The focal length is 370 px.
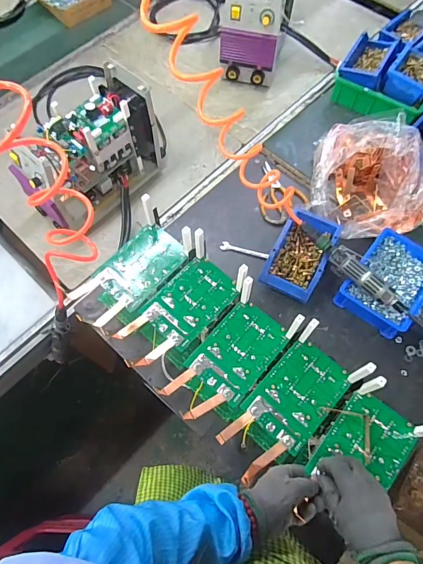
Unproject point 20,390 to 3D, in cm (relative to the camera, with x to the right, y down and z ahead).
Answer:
(-73.3, 42.1, 139.1)

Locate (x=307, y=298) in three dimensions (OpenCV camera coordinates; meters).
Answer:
(0.198, 0.037, 0.779)

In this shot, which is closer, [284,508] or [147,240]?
[284,508]

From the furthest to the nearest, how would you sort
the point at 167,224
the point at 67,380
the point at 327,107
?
the point at 67,380
the point at 327,107
the point at 167,224

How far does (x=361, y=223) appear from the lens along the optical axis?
0.859 m

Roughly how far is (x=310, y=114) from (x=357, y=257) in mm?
487

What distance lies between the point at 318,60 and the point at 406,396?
0.925 meters

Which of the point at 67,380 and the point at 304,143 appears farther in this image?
the point at 67,380

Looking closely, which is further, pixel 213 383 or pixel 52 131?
pixel 52 131

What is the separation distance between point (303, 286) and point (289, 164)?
0.345 metres

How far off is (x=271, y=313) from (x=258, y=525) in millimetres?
431

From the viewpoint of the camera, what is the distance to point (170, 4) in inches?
48.90

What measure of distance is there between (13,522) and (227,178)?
1.417 metres

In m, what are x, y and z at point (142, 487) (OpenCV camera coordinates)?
(-0.139, 0.415, 0.728)

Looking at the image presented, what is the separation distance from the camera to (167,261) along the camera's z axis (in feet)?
2.381

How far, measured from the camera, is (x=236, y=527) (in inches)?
17.40

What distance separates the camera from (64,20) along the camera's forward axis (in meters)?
1.205

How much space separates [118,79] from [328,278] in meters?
0.636

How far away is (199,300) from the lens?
680mm

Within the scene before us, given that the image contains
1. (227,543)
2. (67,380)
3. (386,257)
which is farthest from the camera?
(67,380)

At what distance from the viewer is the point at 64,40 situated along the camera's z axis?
130.8cm

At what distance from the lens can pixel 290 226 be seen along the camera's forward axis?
2.729 ft

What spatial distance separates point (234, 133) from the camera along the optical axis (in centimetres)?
102.4
